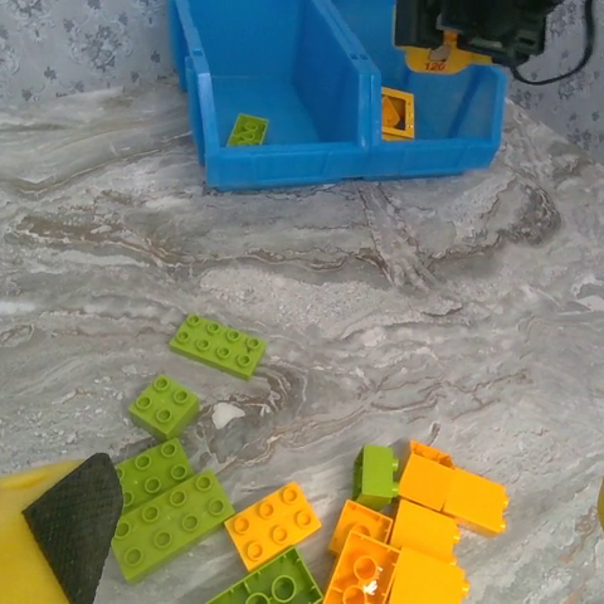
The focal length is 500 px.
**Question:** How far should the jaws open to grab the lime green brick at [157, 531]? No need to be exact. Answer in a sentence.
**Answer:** It's about 3 centimeters across.

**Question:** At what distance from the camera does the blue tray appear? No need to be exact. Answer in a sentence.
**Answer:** The camera is 58 centimeters from the blue tray.

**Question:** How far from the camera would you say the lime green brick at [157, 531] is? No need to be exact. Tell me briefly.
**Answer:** Looks like 27 centimeters.

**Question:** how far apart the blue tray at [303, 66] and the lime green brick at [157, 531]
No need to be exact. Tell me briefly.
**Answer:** 51 centimeters

